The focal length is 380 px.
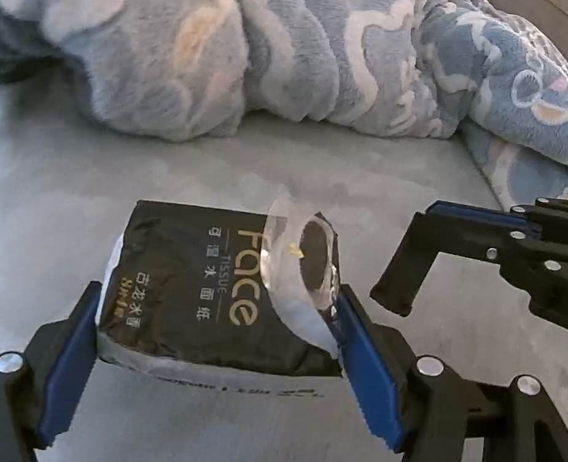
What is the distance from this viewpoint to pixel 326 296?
97 mm

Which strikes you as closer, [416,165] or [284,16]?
[284,16]

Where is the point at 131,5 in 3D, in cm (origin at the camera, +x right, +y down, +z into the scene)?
(-6.6, -10.2, 13.8)

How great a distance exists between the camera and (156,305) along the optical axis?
0.094 m

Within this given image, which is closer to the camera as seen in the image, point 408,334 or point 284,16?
point 408,334

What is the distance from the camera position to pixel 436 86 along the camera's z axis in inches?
15.72

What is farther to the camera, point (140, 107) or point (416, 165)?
point (416, 165)

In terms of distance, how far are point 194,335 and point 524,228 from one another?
0.143m

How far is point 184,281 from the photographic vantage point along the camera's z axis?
0.099 m

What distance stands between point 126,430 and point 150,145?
6.95 inches

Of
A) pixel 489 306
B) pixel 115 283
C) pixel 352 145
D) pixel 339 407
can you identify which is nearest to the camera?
pixel 115 283

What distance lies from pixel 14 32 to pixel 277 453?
0.741ft

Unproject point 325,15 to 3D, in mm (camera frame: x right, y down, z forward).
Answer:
(38, -165, 259)

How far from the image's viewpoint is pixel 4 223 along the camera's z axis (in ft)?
0.521

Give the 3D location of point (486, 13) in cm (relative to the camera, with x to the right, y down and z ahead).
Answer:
(91.7, -87.3, 124.7)

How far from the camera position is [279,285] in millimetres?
94

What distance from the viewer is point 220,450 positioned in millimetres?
133

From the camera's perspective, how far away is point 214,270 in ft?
0.335

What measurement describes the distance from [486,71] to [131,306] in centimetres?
41.6

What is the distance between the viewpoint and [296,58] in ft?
0.793

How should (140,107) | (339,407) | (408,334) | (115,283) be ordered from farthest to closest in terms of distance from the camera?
(408,334)
(140,107)
(339,407)
(115,283)

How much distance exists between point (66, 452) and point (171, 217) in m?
0.107

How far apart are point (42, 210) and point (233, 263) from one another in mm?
132
